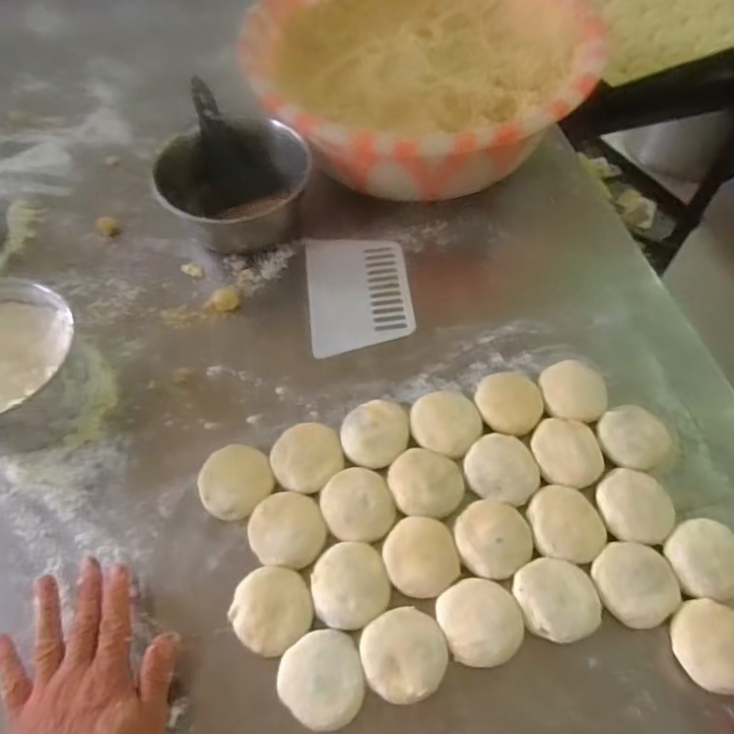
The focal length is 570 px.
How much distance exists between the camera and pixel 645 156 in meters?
1.966

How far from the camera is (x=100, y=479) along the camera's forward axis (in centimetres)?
54.5

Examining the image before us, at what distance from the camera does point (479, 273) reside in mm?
668

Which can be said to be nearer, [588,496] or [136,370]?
[588,496]

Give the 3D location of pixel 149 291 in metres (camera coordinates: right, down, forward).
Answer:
(-0.249, -0.087, 0.656)

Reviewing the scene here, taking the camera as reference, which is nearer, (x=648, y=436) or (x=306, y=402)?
(x=648, y=436)

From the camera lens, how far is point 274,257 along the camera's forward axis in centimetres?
68.4

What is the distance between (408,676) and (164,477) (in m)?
0.281

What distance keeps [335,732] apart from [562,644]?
18.7 cm

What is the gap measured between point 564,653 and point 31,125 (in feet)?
3.014

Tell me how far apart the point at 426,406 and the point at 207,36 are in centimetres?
76.2

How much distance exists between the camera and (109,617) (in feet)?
1.481

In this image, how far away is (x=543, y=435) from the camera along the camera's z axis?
53.6 cm

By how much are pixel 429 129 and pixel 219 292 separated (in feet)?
1.011

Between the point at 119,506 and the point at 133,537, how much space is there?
3.4 cm

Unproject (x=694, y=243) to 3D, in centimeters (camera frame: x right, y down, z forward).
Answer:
(100.2, -37.7, 176.2)

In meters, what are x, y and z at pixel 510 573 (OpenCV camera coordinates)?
(0.119, 0.171, 0.474)

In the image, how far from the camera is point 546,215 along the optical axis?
0.704 meters

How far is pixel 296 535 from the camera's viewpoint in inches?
19.46

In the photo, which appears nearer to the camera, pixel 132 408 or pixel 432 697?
pixel 432 697

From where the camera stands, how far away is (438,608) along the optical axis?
460mm

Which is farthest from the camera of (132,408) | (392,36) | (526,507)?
(392,36)

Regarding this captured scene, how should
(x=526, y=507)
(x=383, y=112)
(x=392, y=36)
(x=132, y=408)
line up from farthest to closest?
(x=392, y=36), (x=383, y=112), (x=132, y=408), (x=526, y=507)
